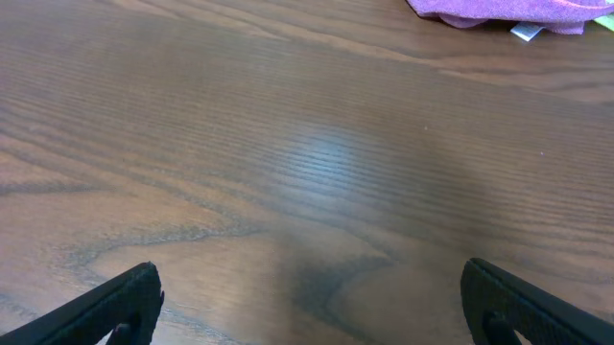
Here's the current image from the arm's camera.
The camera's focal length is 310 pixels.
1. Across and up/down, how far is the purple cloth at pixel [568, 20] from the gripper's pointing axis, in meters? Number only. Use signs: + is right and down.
[0.245, -0.079]
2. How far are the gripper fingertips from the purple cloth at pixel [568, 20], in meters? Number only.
0.359
